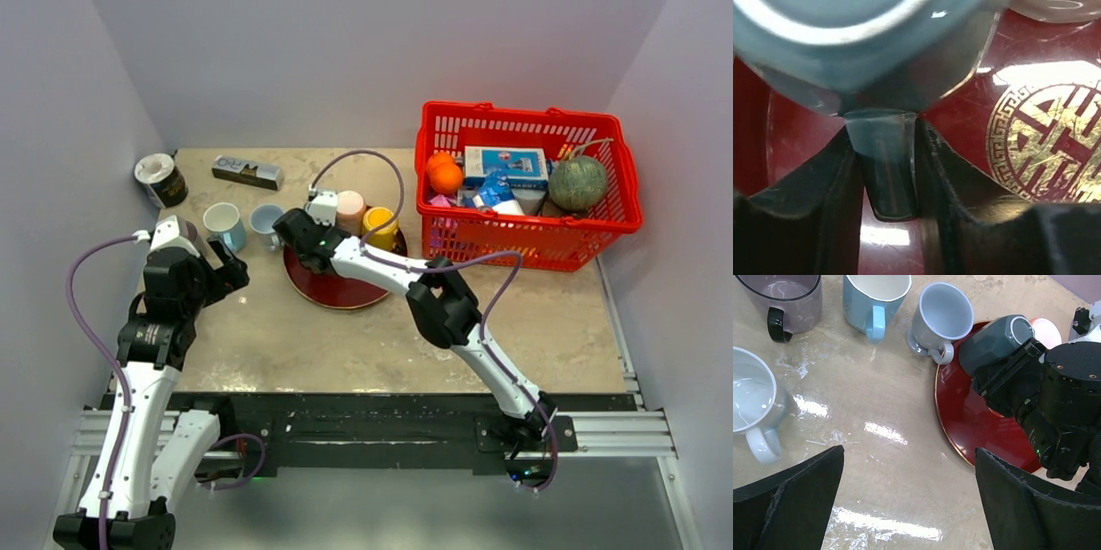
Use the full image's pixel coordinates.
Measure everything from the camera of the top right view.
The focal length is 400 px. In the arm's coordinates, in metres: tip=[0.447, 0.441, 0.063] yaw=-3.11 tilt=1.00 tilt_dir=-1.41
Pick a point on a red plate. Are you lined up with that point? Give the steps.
Red plate: pixel (967, 138)
Where the gripper would land, going straight down: (906, 127)
Offset right in the picture: about 0.028 m
Offset up in the picture: about -0.005 m
Picture right, in the arm's axes = (cos(yaw), sin(yaw)) = (cos(-3.11), sin(-3.11)) = (-1.000, -0.032)
Picture up, in the arm's axes = (-sin(yaw), cos(yaw)) = (0.032, -1.000)
Move = offset right * picture right + offset up * picture up = 0.028 * (-1.000, -0.032) + (-0.005) * (0.032, -1.000) = (-0.028, 0.004) m
New position = tip + move = (0.447, 0.441) + (-0.028, 0.004) = (0.419, 0.445) m
Distance to move = sqrt((-0.028)^2 + 0.004^2) = 0.028 m
Lined up (within 0.02 m)? 0.028 >= 0.02, so no
